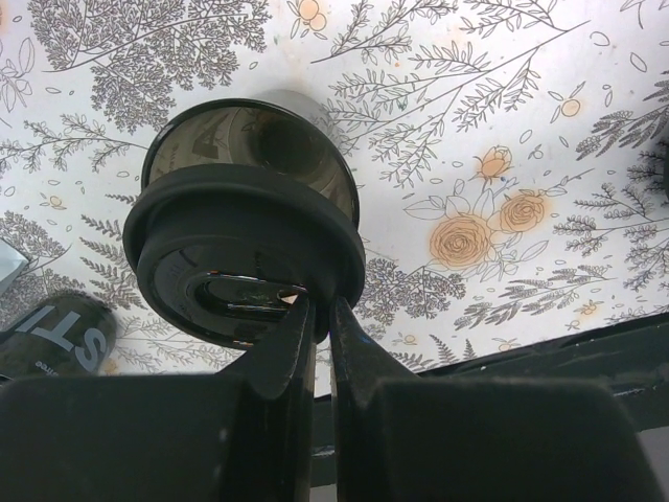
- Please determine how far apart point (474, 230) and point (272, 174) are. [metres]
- That's roughly 0.179 m.
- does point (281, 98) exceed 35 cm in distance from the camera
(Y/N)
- N.
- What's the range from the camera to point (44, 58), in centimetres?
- The camera is 23.1 cm from point (44, 58).
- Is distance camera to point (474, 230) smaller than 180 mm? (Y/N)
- N.
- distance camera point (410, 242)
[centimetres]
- Close to 27.3 cm.
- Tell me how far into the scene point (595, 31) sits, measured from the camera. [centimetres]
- It's about 20.1 cm away.
